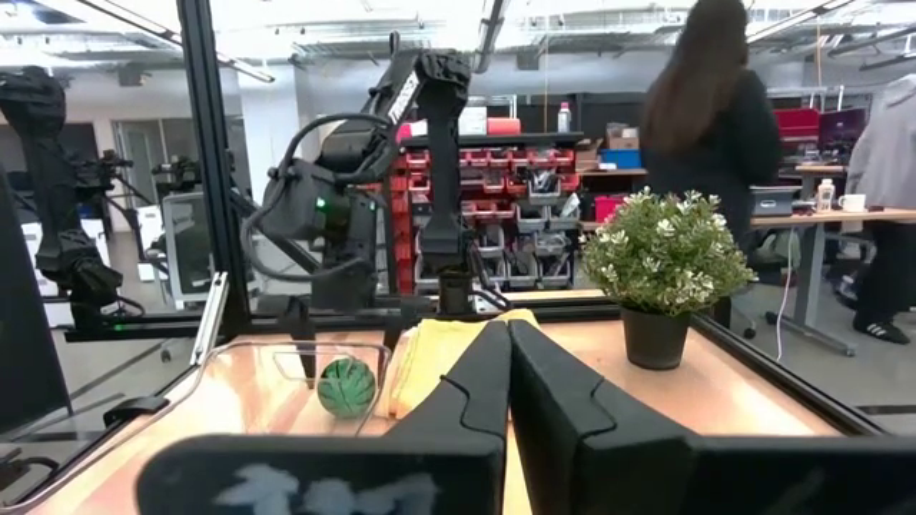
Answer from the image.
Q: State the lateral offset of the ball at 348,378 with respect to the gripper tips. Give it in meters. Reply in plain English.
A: Measured sideways from the fingers, the position of the ball at 348,378 is 0.127 meters to the left.
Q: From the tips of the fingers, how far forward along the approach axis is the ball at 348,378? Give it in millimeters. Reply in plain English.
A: The fingertips would draw even with the ball at 348,378 after a forward move of 310 millimeters.
